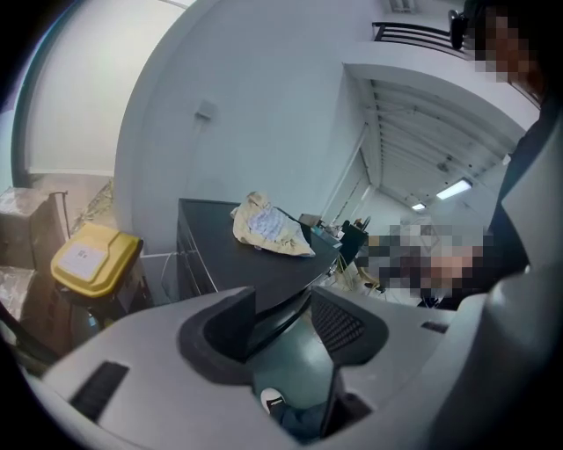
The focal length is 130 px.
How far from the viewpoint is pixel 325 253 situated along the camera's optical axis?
561 millimetres

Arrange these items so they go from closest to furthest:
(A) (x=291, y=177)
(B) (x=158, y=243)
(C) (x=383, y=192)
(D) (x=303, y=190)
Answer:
(B) (x=158, y=243)
(A) (x=291, y=177)
(D) (x=303, y=190)
(C) (x=383, y=192)

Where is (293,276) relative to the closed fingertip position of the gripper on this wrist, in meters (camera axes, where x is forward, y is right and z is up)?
(0.236, 0.023, -0.089)

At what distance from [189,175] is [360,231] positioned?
9.598 feet

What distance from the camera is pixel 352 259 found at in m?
2.567

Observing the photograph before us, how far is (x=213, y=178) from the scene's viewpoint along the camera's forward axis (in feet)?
2.395

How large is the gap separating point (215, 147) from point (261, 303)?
0.787 m

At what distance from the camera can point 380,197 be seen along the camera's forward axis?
14.721 feet

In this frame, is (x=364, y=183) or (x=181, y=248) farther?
(x=364, y=183)

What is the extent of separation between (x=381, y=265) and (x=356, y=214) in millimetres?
5486

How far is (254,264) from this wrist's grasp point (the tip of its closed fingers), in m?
0.233

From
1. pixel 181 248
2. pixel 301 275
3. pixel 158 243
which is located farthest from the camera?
pixel 158 243

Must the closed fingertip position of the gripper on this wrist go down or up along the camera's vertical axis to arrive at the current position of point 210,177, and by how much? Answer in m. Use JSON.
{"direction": "up", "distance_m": 0.333}

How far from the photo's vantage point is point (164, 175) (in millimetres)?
525

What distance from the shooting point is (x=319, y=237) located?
708 millimetres

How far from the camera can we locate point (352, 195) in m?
3.626

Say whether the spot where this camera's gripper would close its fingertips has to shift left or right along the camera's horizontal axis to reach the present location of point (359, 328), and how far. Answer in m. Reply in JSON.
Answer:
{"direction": "right", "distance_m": 0.033}

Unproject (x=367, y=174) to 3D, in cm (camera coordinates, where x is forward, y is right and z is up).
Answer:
(363.6, 270.4, 158.7)

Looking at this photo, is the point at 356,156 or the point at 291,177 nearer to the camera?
the point at 291,177

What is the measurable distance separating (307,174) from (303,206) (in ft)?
1.445

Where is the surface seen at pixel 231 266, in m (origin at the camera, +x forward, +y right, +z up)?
(0.286, -0.116, -0.098)

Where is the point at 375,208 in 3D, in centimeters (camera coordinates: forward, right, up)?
(455.7, 365.4, 61.2)

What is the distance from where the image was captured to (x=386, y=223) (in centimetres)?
426.1

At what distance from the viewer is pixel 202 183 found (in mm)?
697

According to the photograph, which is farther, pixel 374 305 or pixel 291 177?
pixel 291 177

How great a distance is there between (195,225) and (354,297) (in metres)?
0.415

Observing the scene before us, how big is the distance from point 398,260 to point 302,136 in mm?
1140
